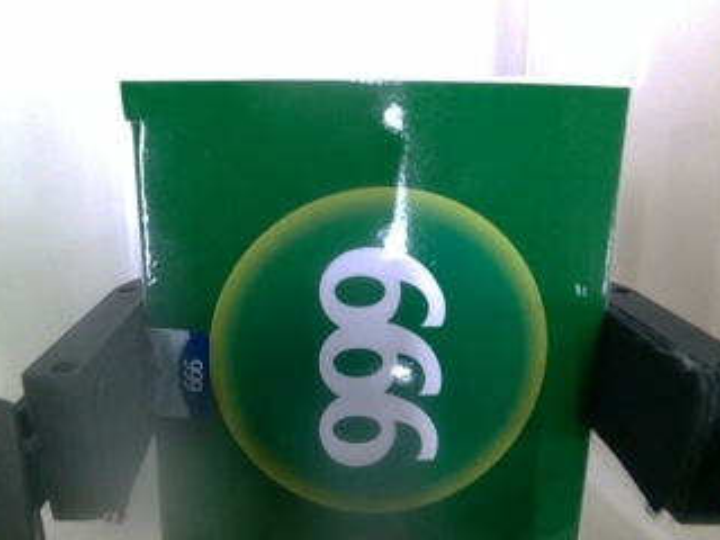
Seen from the camera, the green box seen at (374, 145) lies at a depth of 7.3 centimetres.
As the crow flies, the green box seen at (374, 145) to point (273, 174) is 1.6 centimetres.
Point (273, 174) sits 7.3 centimetres from the camera.
A straight line from point (140, 451) to point (68, 167) would be 15.4 centimetres long.
Point (140, 451) lies at roughly 7.7 centimetres from the camera.
Straight-line distance, point (644, 397) to point (435, 282): 3.4 centimetres.
Looking through the camera, point (68, 167) is about 18.7 centimetres away.
